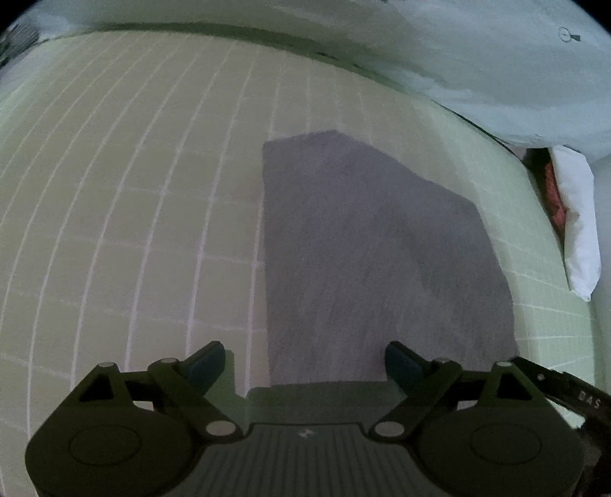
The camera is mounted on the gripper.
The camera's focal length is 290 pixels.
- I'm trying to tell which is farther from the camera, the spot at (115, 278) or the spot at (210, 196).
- The spot at (210, 196).
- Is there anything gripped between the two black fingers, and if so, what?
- No object is visibly gripped between the fingers, which are spread apart over the near edge of the grey cloth.
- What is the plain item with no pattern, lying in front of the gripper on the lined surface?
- It is a piece of grey cloth, possibly a folded towel or garment.
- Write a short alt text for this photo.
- A robot gripper's view of a grey cloth lying on a pale bed sheet with white lines.
